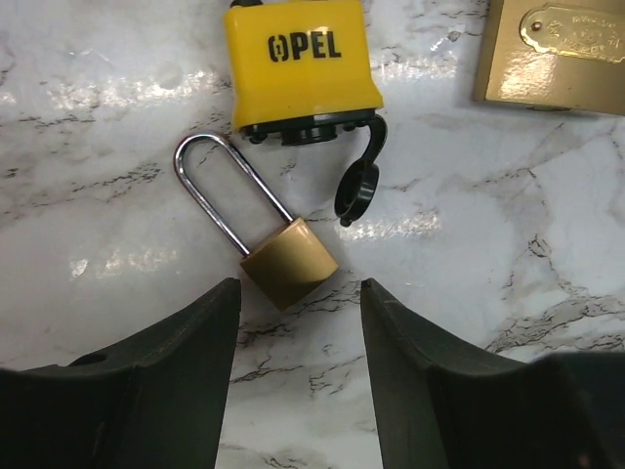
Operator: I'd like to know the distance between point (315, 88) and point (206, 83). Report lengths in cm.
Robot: about 4.5 centimetres
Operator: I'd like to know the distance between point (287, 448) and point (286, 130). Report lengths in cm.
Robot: about 15.0 centimetres
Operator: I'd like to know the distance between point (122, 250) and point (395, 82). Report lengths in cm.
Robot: about 12.3 centimetres
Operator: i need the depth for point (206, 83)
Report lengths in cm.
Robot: about 13.5 centimetres
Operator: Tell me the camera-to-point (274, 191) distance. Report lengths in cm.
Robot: about 15.0 centimetres
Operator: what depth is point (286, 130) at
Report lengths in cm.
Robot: about 12.0 centimetres
